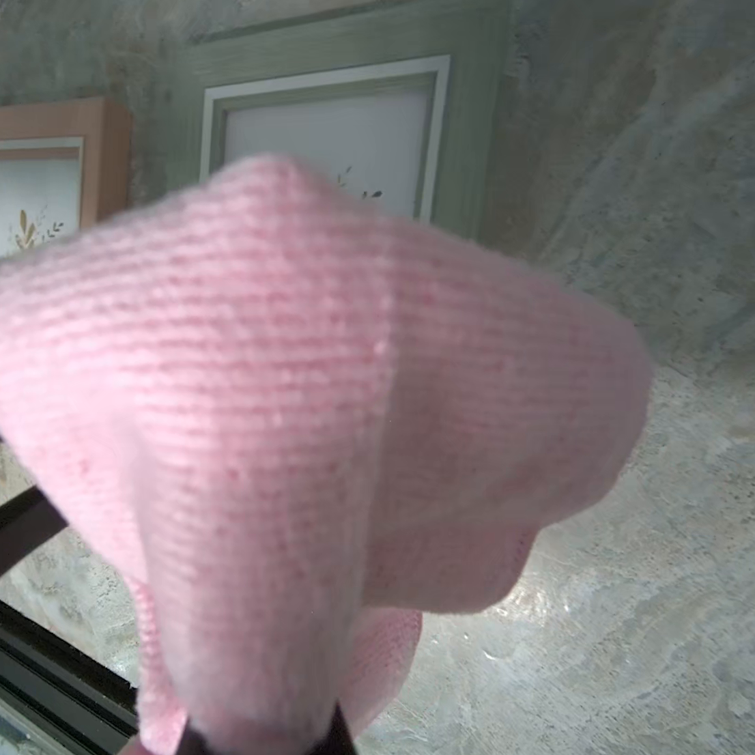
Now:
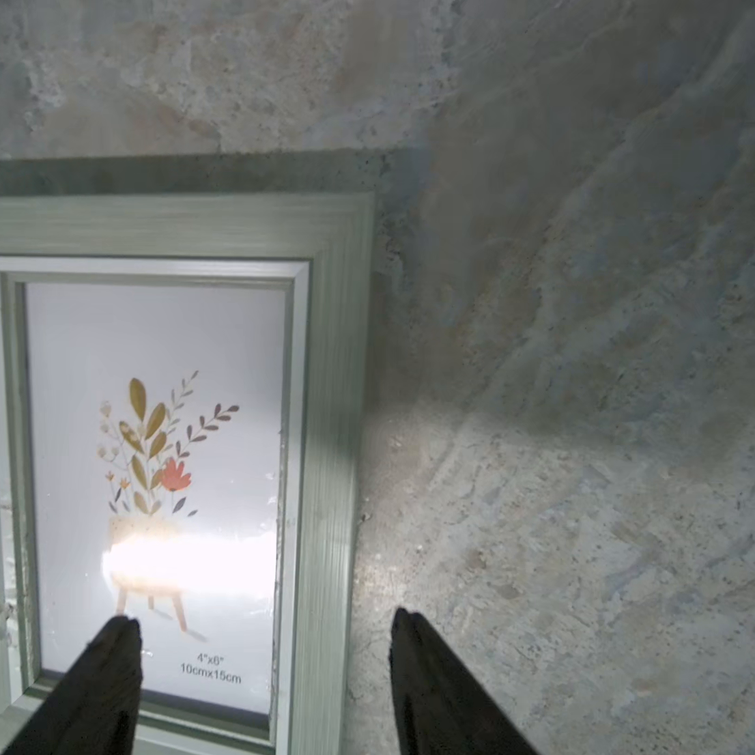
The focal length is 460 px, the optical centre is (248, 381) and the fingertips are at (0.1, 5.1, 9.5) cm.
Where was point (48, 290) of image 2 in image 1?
[244, 116]
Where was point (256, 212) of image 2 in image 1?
[411, 20]
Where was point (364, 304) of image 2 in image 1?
[494, 87]
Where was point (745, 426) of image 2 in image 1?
out of view
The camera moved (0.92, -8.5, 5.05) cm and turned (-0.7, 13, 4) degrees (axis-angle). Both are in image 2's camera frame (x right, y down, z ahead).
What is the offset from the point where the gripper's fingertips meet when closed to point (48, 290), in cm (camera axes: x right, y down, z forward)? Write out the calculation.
Match in image 1: (244, 116)
Lens distortion: small, but non-square pixels can throw off triangulation
Depth ≈ 15.1 cm
Right of the camera ≈ -6.6 cm
Down from the camera ≈ -2.8 cm
Offset = (right, down, depth) - fingertips = (-6.6, -2.8, 15.1) - (0.1, 5.1, 9.5) = (-6.7, -7.9, 5.6) cm
Would the fingertips close on that exact spot? no
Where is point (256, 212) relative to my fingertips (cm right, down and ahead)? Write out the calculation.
Match in image 1: (411, 20)
Lens distortion: small, but non-square pixels can throw off triangulation
Depth ≈ 13.2 cm
Right of the camera ≈ 0.2 cm
Down from the camera ≈ -4.5 cm
Offset = (right, down, depth) - fingertips = (0.2, -4.5, 13.2) - (0.1, 5.1, 9.5) = (0.1, -9.6, 3.7) cm
Would the fingertips close on that exact spot? no
